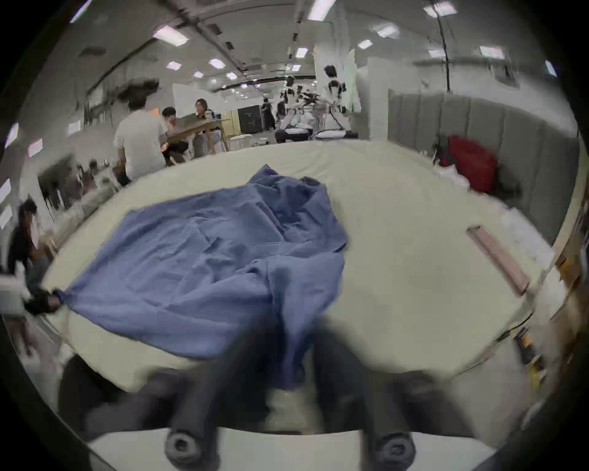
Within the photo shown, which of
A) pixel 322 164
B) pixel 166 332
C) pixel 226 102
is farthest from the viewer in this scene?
pixel 226 102

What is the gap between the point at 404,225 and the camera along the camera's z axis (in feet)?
0.81

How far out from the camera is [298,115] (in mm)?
3104

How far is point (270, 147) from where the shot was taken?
891 millimetres

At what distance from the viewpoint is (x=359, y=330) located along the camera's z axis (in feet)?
0.41

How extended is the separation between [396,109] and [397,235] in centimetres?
101.8

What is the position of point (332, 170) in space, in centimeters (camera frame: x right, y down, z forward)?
(11.0, -18.7, 47.3)

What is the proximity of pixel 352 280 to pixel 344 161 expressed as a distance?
49.1cm

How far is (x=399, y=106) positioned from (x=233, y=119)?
726.2 cm

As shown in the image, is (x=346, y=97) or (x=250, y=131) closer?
(x=346, y=97)

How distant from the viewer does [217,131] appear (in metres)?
2.22

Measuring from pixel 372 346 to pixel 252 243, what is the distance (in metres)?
0.17

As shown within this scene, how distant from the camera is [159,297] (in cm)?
14.7

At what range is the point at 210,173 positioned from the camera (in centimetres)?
59.5

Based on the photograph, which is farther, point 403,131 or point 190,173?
point 403,131

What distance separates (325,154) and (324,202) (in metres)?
0.46

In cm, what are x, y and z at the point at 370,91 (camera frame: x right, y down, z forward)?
(123.9, -233.9, 202.1)

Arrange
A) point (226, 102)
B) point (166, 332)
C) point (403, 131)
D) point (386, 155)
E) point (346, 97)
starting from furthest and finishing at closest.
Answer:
point (226, 102) > point (346, 97) > point (403, 131) > point (386, 155) > point (166, 332)

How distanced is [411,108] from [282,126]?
3.21 metres

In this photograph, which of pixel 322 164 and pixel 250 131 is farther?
pixel 250 131

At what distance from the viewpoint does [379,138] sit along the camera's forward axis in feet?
8.21

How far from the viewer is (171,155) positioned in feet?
6.76

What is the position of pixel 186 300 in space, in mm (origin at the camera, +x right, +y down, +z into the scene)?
(-102, 62, 138)
